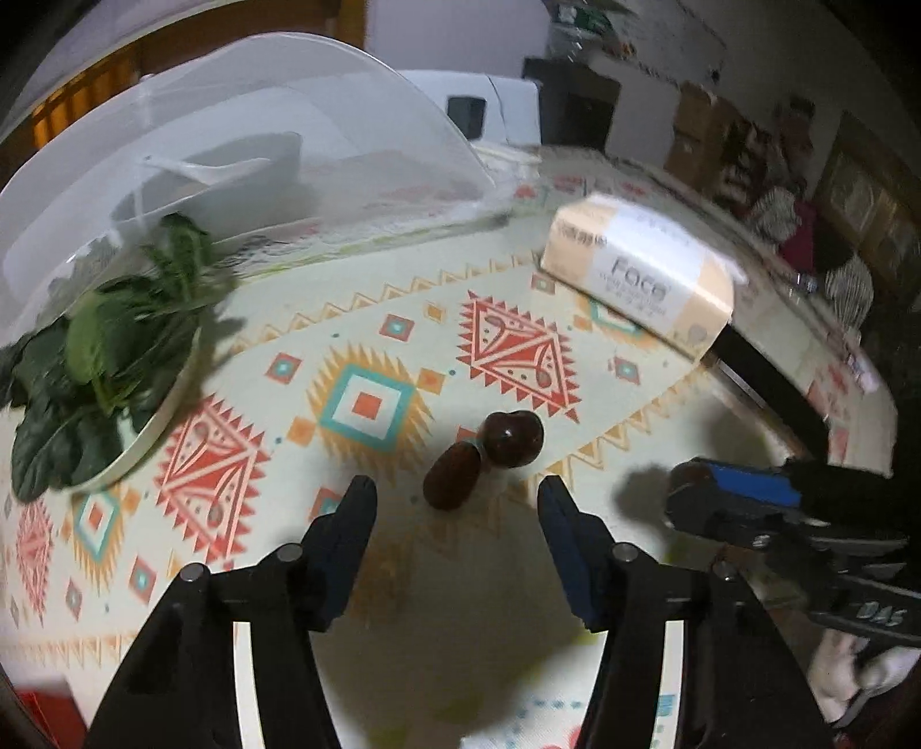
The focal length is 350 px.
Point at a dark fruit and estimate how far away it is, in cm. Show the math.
Pixel: (510, 438)
Edges: (480, 441), (543, 437)
Size in the image = √((543 - 480)² + (441 - 437)²) = 63 px
Real size ≈ 2.8 cm
Depth = focal length · real size / size in the image = 350 · 2.8 / 63 = 15.6 cm
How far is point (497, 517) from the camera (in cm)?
14.5
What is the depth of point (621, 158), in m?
0.568
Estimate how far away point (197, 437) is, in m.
0.149
